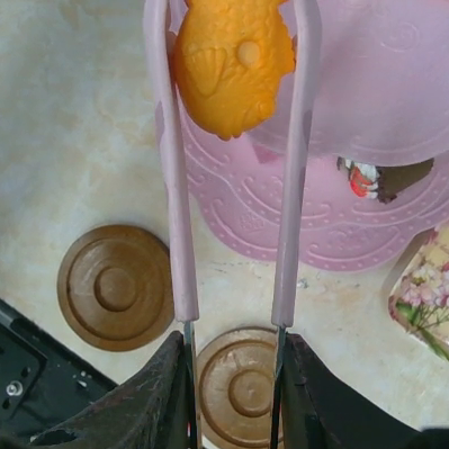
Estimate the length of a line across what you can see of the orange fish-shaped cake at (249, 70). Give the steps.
Actual size ≈ 3.1 cm
Edges: (173, 70), (292, 70)
Size in the image = 292 − 173 = 119 px
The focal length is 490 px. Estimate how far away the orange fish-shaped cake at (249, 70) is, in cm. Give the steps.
Depth = focal length × actual size / size in the image = 490 × 3.1 / 119 = 12.8 cm
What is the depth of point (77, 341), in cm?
43.5
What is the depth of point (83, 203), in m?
0.430
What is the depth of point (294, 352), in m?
0.121
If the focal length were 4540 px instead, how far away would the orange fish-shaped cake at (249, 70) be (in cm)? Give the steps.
Depth = focal length × actual size / size in the image = 4540 × 3.1 / 119 = 118.3 cm
